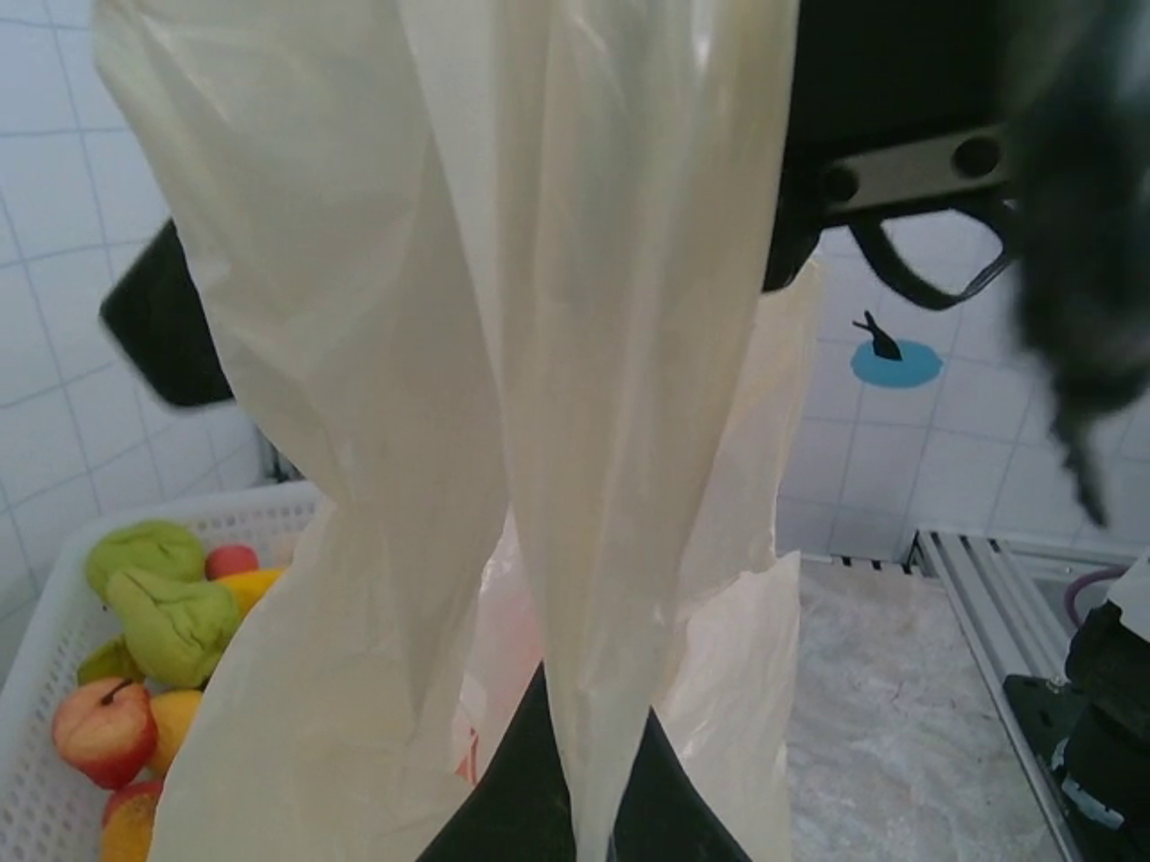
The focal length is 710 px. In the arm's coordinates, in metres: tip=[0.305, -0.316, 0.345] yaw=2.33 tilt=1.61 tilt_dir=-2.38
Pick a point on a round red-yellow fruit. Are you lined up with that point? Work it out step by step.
Round red-yellow fruit: pixel (99, 728)
Spot straight below the gripper: below the picture
Offset right in the picture: about -0.248 m
Offset up in the picture: about 0.195 m
Picture right, in the arm's axes = (cos(yaw), sin(yaw)) = (cos(2.33), sin(2.33)) = (-0.688, 0.725)
Picture up, in the arm's axes = (-sin(yaw), cos(yaw)) = (-0.725, -0.688)
Move = offset right * picture right + offset up * picture up = -0.248 * (-0.688, 0.725) + 0.195 * (-0.725, -0.688) = (0.029, -0.314) m
Goal = tip + move = (0.305, -0.316) + (0.029, -0.314) = (0.334, -0.630) m
Distance to move = sqrt(0.029^2 + (-0.314)^2) = 0.315 m
Lined up (within 0.02 m)? 0.315 >= 0.02, so no
